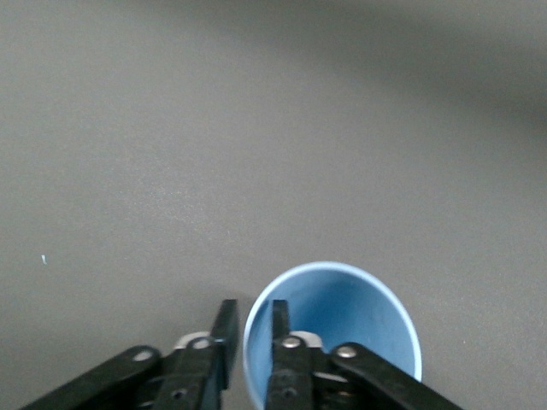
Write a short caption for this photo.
Robot gripper at a light blue cup

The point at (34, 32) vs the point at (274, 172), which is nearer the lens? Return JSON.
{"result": "point at (274, 172)"}

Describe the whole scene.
A black two-fingered gripper reaches in from the bottom of the view, with one finger over the opening of a light blue cup and the other outside it. The rest of the view is a mostly bare, plain grey surface with a tiny pale speck on the left and a soft shadow toward the upper right.

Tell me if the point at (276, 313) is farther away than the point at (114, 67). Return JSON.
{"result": false}

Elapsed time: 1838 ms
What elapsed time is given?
1838 ms

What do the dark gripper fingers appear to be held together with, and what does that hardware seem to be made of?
They appear to be held together with screws that look like shiny metal.

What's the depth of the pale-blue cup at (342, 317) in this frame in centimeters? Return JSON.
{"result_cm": 19.6}

